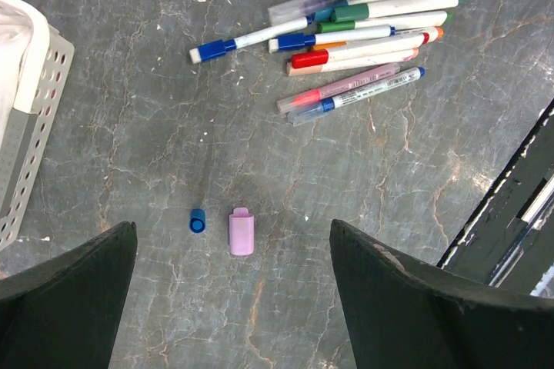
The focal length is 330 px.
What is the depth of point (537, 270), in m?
0.374
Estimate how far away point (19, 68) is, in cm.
20.9
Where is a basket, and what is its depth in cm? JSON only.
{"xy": [39, 71], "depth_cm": 21.3}
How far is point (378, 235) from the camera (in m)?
0.351
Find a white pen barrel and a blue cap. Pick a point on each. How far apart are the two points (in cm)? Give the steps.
White pen barrel: at (381, 31), depth: about 29.1 cm
Blue cap: at (198, 215), depth: about 31.2 cm
Offset across the image: about 23.2 cm
Depth offset = 31.2 - 29.1 = 2.1 cm
Total distance = sqrt(offset across the image^2 + depth offset^2) = sqrt(23.2^2 + 2.1^2) = 23.3 cm
